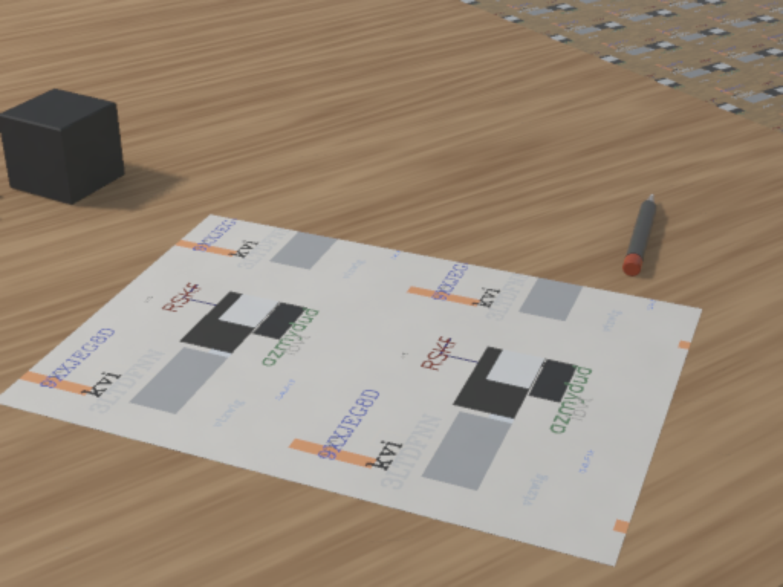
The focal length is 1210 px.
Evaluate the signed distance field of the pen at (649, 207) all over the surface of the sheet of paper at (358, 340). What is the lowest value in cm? 2 cm.
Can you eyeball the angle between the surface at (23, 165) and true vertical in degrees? 0°.
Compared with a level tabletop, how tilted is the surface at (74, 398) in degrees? 0°.
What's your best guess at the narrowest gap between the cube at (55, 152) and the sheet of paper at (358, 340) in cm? 8 cm.
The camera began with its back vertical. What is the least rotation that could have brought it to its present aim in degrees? 31°.
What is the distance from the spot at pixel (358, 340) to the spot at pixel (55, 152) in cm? 25 cm.
